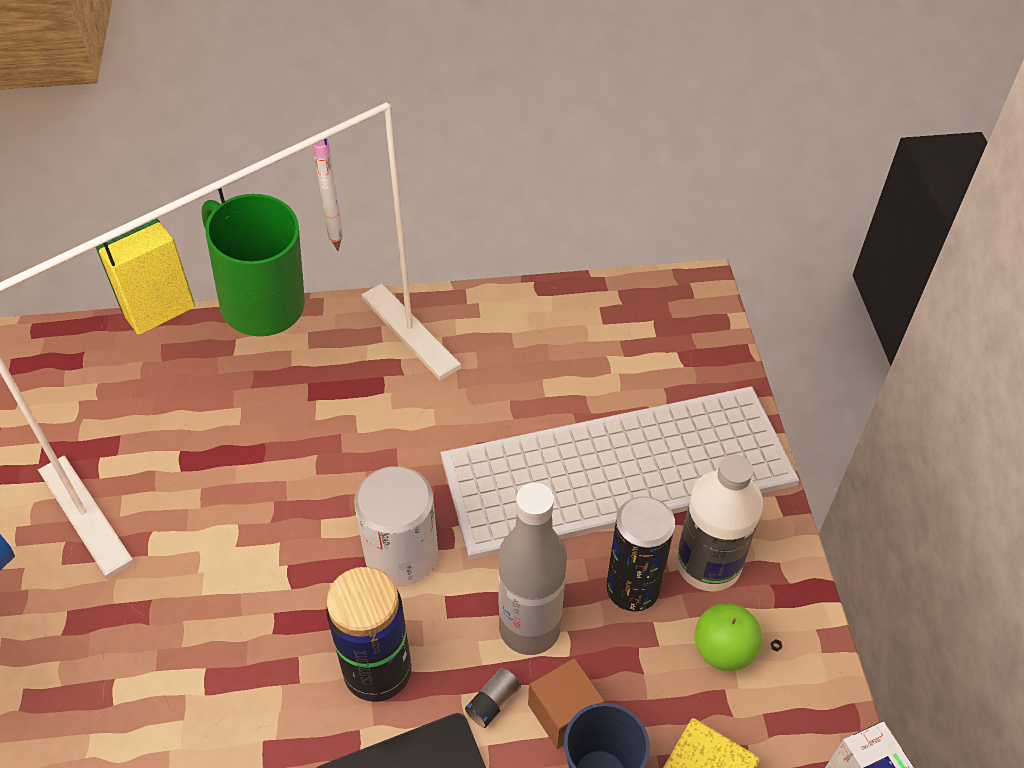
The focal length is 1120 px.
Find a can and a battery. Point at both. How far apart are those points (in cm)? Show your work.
Can: at (639, 553), depth ≈ 100.1 cm
Battery: at (493, 697), depth ≈ 101.2 cm
Difference in the image plane ≈ 18.6 cm
Depth difference = 101.2 - 100.1 = 1.1 cm
Straight-line distance = sqrt(difference in the image plane^2 + depth difference^2) = sqrt(18.6^2 + 1.1^2) = 18.6 cm
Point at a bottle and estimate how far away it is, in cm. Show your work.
Location: (719, 525)
Edge pixels: (687, 511), (754, 533)
Apparent size = sqrt((754 - 687)^2 + (533 - 511)^2) = 71 px
Physical size ≈ 6.4 cm
Distance = focal length * physical size / apparent size = 1120 * 6.4 / 71 = 101.0 cm
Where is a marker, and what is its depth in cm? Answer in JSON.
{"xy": [328, 192], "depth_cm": 107.7}
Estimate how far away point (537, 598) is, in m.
0.975
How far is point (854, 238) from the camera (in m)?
2.689
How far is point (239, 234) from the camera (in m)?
1.044
